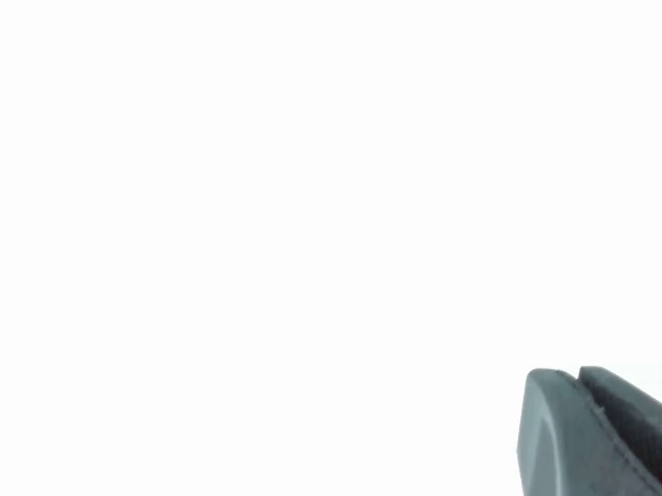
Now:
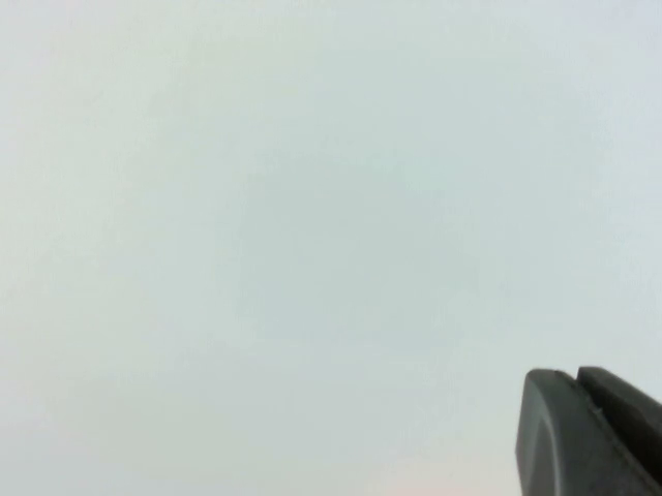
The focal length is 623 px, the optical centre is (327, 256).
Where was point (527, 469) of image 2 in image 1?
on the gripper
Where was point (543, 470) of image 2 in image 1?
on the gripper
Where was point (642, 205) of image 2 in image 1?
out of view
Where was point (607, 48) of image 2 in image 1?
out of view
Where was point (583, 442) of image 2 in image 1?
on the gripper
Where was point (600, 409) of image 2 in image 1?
on the gripper
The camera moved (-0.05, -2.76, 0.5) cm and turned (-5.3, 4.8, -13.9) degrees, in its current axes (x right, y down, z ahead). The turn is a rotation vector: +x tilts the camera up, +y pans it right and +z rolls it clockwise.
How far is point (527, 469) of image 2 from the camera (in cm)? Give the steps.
In image 1: it moves with the camera, so can't triangulate
Depth ≈ 10.9 cm
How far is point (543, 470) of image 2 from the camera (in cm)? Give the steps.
In image 1: it moves with the camera, so can't triangulate
Depth ≈ 9.8 cm
